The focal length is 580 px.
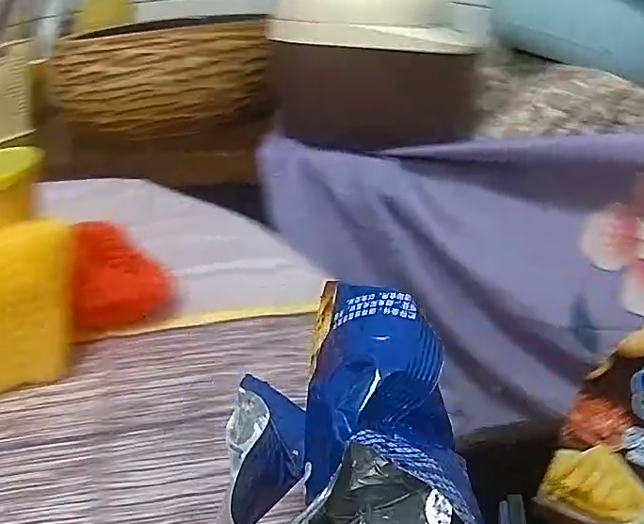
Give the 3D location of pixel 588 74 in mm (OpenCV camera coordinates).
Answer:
(304, -239, 625)

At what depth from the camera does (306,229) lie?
0.66m

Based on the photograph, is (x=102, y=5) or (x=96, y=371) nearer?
(x=96, y=371)

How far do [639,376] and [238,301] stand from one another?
0.25m

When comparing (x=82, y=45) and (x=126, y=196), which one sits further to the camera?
(x=82, y=45)

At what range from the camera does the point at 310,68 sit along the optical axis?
604mm

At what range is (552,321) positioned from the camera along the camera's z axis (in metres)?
0.56

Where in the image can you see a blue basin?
(595,9)

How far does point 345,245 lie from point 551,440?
31.2cm

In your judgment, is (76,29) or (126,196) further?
(76,29)

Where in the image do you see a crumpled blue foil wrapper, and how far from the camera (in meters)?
(383, 479), 0.106 meters

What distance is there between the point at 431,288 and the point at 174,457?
42.5 centimetres

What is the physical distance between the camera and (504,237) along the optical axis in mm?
586

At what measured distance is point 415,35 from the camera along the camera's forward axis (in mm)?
569

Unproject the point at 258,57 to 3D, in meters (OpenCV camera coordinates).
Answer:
(-0.091, -0.257, 0.700)

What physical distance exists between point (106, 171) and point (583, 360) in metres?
0.58

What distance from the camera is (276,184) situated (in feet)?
2.12

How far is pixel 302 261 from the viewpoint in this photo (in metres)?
0.42

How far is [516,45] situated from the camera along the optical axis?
2.443ft
